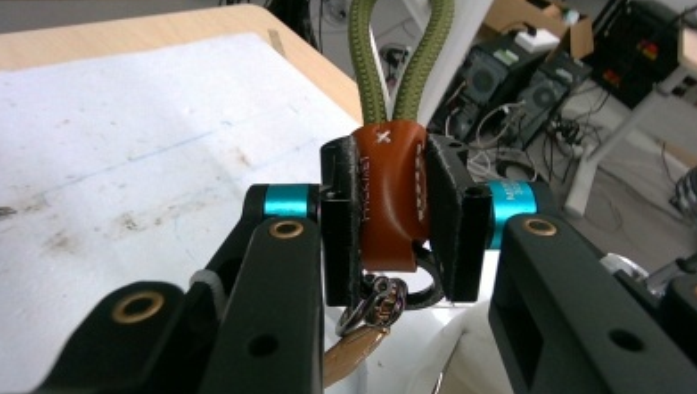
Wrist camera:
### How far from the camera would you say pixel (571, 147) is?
1.71 meters

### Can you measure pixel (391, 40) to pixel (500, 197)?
2.03 meters

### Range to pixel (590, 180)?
1.50 meters

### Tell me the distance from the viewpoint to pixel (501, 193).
0.09 meters

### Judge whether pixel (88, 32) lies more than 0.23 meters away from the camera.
yep

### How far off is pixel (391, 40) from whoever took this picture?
1.95 meters

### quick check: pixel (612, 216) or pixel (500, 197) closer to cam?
pixel (500, 197)

